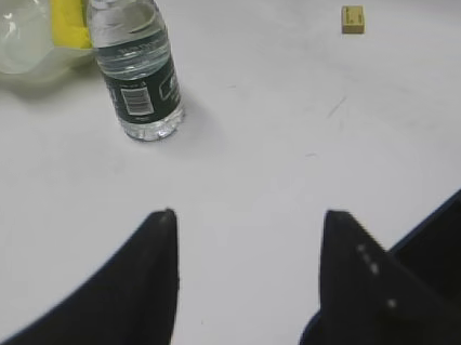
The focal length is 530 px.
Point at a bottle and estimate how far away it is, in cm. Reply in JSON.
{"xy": [126, 25], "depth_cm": 38.1}
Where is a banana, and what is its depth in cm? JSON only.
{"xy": [70, 34], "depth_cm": 51.2}
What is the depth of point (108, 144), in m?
0.468
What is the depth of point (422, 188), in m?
0.411
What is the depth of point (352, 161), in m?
0.433
